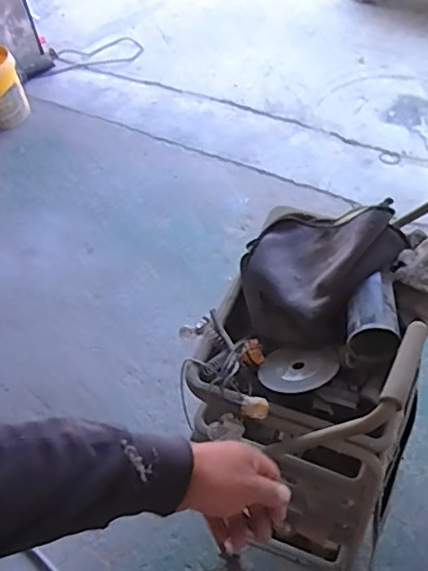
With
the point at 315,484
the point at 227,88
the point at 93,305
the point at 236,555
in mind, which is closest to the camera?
the point at 315,484

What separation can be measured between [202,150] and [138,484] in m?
2.057

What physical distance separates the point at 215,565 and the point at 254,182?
4.502 ft

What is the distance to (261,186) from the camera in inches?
84.47

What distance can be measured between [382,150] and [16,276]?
1.466m

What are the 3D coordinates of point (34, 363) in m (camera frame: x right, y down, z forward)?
(-0.568, 0.249, 1.831)

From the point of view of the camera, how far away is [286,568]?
1.280m

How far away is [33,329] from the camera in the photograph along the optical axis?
6.294ft

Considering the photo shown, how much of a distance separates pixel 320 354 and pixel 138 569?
861 millimetres

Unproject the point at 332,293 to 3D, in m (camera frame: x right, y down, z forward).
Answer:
(0.153, 0.011, 0.727)

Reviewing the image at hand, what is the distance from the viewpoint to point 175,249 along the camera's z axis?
2019mm

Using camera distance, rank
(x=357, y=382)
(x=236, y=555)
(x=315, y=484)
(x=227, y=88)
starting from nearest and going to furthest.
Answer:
(x=357, y=382)
(x=315, y=484)
(x=236, y=555)
(x=227, y=88)

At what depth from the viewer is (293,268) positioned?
78.6cm

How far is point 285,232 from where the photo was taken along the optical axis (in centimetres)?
83.4

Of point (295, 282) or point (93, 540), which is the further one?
point (93, 540)

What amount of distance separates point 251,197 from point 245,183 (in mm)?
88

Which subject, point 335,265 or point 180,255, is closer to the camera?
point 335,265

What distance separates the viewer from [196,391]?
0.727 metres

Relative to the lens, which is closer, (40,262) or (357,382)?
(357,382)

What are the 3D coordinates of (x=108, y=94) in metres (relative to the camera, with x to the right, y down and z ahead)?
(-0.489, -0.887, 2.735)

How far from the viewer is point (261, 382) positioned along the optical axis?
2.385ft

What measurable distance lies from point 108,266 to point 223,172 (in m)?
0.606

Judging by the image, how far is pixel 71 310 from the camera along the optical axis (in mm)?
1897
